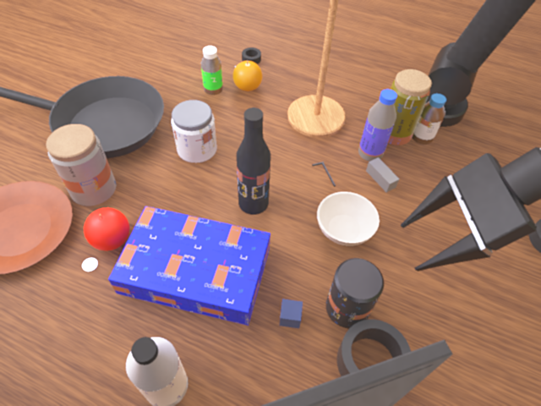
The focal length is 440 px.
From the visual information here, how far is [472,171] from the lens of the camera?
56.1cm

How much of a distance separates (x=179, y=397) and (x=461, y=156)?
74.4 centimetres

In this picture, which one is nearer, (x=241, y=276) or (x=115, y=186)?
(x=241, y=276)

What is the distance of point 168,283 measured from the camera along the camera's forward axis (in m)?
0.69

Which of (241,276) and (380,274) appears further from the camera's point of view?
(241,276)

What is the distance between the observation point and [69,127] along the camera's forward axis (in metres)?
0.77

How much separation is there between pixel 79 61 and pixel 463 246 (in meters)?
1.01

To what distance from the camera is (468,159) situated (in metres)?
0.95

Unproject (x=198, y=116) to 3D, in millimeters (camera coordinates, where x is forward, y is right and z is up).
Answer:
(852, -141, 169)

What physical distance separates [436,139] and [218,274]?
594mm

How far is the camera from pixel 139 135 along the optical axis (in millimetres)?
957

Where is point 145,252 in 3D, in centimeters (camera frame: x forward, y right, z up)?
(72.8, -20.8, -8.2)

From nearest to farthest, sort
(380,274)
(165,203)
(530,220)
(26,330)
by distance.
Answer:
(530,220), (380,274), (26,330), (165,203)

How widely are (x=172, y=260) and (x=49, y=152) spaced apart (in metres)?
0.28

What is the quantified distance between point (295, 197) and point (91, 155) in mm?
386

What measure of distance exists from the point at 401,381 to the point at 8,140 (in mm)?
976

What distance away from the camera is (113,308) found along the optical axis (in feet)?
2.38

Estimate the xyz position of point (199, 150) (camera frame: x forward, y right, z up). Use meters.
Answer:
(0.887, -0.145, 0.106)

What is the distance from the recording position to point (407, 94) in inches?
33.71

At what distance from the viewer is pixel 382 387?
232mm

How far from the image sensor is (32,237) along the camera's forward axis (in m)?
0.80

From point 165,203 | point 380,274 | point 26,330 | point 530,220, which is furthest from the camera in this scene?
point 165,203
